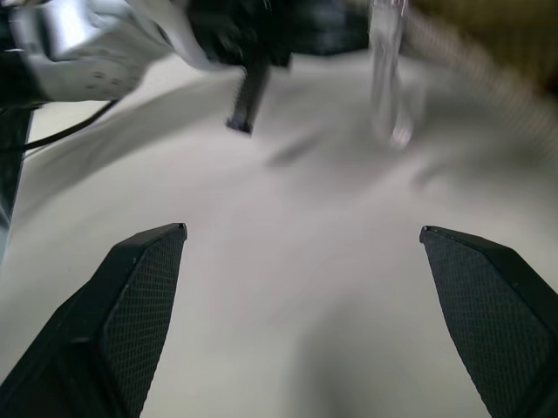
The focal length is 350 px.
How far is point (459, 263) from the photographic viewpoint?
8.3 cm

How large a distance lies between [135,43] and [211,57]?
8.6 cm

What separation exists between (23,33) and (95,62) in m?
0.04

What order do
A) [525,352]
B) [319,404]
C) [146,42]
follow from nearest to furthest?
[525,352] < [319,404] < [146,42]

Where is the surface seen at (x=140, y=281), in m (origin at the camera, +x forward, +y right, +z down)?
(0.069, -0.027, 0.015)

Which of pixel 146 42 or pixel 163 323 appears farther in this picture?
pixel 146 42

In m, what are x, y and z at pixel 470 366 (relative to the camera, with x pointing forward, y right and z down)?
(0.077, 0.045, 0.036)

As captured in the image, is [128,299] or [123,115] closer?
[128,299]

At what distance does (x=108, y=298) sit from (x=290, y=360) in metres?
0.09

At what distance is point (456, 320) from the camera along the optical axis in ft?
0.27

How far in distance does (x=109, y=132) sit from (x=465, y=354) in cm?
31.2

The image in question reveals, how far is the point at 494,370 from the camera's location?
0.226 feet

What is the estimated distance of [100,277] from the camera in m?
0.07

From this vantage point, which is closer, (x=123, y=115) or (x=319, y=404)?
(x=319, y=404)

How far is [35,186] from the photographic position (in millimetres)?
281

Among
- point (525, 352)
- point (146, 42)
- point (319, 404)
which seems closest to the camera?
point (525, 352)

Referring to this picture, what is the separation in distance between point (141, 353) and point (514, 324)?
72 mm

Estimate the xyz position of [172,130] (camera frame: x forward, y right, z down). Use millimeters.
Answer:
(277, -82, -63)

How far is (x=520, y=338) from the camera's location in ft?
0.20

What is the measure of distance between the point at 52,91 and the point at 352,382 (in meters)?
0.27

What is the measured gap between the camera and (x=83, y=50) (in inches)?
9.06

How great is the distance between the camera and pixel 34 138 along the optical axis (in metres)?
0.33

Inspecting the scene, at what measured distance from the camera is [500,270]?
0.07 metres
